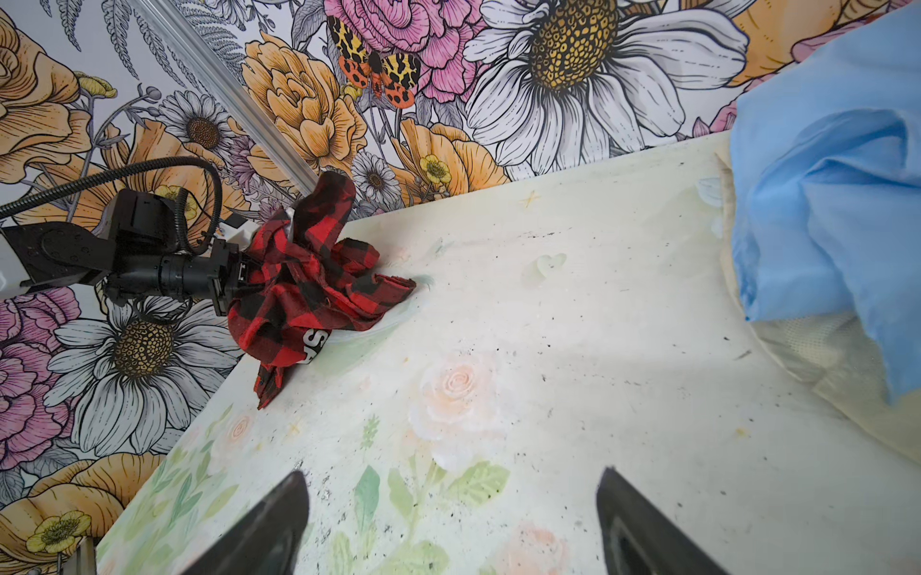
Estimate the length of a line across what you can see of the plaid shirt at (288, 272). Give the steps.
Real span ≈ 17.3 cm
Opposite edges: (258, 231), (331, 329)
Span in the image = √((331 - 258)² + (329 - 231)²) = 122 px
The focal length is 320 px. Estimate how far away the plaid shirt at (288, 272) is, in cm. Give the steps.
Distance from the camera = focal length · real span / span in the image = 320 · 17.3 / 122 = 45.4 cm
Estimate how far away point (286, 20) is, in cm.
50.5
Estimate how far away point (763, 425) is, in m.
0.188
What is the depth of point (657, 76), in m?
0.353
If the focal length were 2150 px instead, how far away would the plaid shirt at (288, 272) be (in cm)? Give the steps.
Distance from the camera = focal length · real span / span in the image = 2150 · 17.3 / 122 = 304.9 cm
